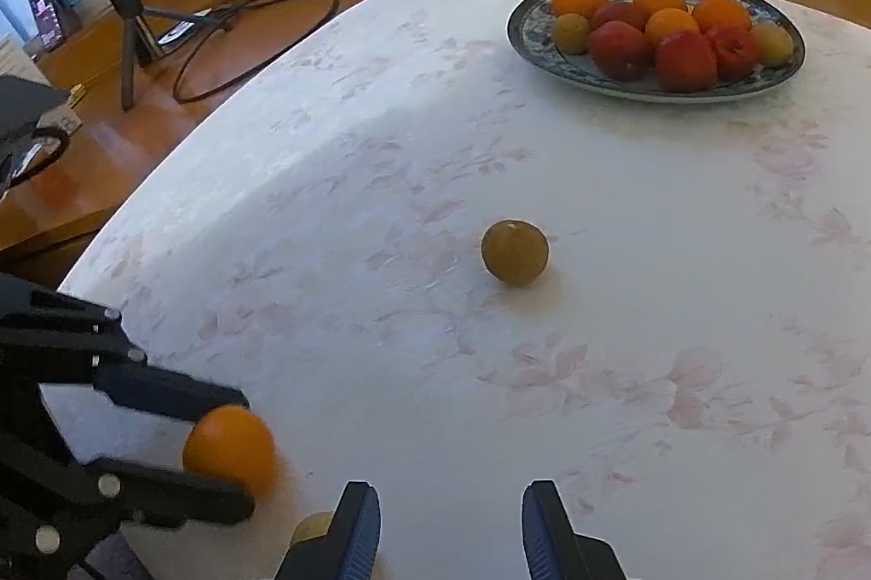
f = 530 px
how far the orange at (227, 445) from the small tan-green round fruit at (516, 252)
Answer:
Straight line: 0.119 m.
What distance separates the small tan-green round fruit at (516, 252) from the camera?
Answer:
That's 0.181 m.
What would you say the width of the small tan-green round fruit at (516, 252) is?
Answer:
I'd estimate 0.024 m.
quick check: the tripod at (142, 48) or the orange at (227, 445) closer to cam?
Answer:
The orange is closest.
